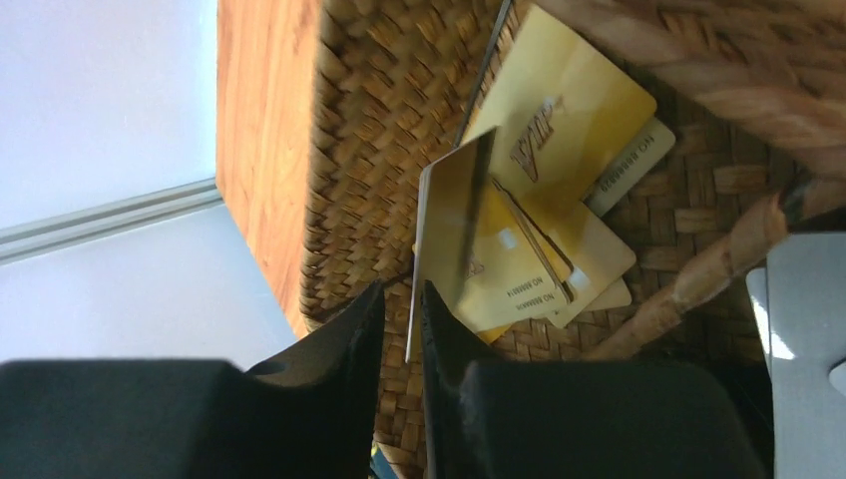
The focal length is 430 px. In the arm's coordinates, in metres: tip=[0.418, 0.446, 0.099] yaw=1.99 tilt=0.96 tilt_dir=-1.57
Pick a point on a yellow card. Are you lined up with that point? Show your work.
Yellow card: pixel (562, 92)
Where the gripper would land, going straight down: (514, 241)
Error right in the picture ≈ 0.009 m
Error up in the picture ≈ 0.063 m
Picture right, in the arm's axes = (cos(yaw), sin(yaw)) = (cos(1.99), sin(1.99)) = (-0.407, 0.913)
Picture up, in the arm's axes = (-sin(yaw), cos(yaw)) = (-0.913, -0.407)
Move = error right · picture right + error up · picture up = 0.009 · (-0.407, 0.913) + 0.063 · (-0.913, -0.407) = (-0.061, -0.017) m
Goal = tip + move = (0.418, 0.446) + (-0.061, -0.017) = (0.357, 0.429) m
Length of the move = √((-0.061)² + (-0.017)²) = 0.063 m
Lined up (within 0.02 m)? 0.063 ≥ 0.02, so no
